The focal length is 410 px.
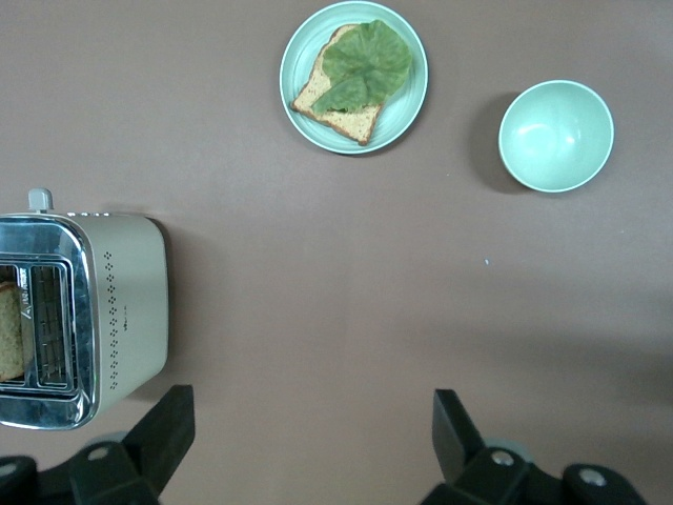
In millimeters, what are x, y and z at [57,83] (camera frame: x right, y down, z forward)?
(-429, -264, 614)

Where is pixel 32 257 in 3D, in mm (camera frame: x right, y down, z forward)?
(-345, 0, 453)

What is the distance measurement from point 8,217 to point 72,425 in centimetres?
25.3

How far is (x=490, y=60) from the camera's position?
1.807 ft

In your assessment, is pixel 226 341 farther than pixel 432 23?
Yes

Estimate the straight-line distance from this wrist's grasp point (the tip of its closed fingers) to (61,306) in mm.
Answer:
425

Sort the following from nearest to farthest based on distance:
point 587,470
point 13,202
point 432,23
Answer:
point 587,470, point 432,23, point 13,202

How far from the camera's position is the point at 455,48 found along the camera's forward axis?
55.4 cm

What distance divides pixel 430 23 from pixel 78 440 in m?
0.841

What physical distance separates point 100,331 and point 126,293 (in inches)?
2.41

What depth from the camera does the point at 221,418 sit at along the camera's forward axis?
637 millimetres

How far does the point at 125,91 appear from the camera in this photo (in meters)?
0.605

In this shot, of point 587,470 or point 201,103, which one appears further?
point 201,103

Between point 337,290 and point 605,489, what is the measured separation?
0.513m

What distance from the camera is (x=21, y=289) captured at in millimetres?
461

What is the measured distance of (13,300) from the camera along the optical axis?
469 millimetres

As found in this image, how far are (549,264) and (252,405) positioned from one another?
0.485 metres

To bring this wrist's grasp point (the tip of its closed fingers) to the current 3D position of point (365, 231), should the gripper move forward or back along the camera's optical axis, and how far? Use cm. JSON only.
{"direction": "forward", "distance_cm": 42.4}

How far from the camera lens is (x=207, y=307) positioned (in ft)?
2.042

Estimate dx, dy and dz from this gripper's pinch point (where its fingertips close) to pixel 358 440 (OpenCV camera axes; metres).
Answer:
(0.038, 0.216, 0.453)

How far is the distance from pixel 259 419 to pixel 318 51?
0.551 m

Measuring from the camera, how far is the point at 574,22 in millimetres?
537

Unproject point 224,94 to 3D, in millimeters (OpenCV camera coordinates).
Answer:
(-168, -237, 591)

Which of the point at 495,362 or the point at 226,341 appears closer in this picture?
the point at 495,362

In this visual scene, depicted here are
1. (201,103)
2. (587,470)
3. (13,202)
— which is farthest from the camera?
(13,202)

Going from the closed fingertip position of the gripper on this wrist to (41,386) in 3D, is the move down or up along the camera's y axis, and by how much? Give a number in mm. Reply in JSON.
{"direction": "down", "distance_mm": 90}

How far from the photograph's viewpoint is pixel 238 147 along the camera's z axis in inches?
23.46
